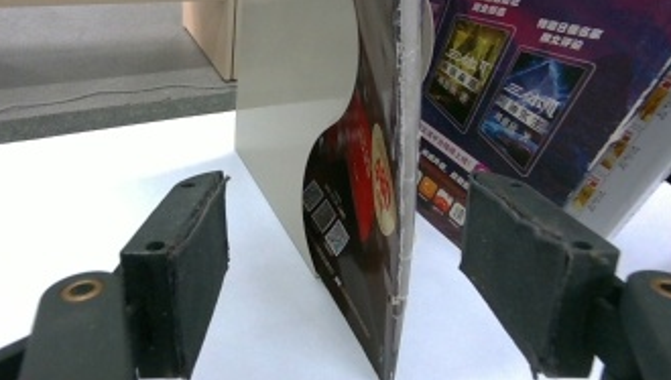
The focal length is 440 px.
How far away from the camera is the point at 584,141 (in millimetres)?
234

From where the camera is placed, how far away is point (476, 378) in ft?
0.809

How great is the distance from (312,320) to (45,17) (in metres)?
2.202

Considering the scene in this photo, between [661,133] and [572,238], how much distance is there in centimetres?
23.9

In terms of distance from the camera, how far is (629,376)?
6.6cm

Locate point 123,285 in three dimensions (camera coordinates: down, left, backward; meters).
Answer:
(0.015, 0.034, -0.069)

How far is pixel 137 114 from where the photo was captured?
145.5 cm

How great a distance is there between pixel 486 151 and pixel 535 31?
0.245 feet

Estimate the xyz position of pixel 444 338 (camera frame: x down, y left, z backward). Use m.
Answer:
(0.085, -0.062, -0.262)

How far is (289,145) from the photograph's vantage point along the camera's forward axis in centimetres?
25.8

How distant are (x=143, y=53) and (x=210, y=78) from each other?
325mm

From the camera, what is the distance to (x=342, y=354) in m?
0.240

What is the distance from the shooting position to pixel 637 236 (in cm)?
37.2

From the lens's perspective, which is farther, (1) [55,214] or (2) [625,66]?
(1) [55,214]

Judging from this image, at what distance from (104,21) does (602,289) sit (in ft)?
7.503

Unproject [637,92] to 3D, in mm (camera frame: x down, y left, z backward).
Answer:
(-46, -141, -211)

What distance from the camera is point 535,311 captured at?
8.1 cm

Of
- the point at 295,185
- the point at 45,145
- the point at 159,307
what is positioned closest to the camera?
the point at 159,307

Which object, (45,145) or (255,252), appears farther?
(45,145)

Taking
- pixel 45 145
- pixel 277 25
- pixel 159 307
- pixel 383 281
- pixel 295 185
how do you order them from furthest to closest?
pixel 45 145
pixel 295 185
pixel 277 25
pixel 383 281
pixel 159 307

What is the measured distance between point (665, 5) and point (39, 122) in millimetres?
1566

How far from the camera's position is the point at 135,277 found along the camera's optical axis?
0.069m

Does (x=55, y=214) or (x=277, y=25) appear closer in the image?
(x=277, y=25)
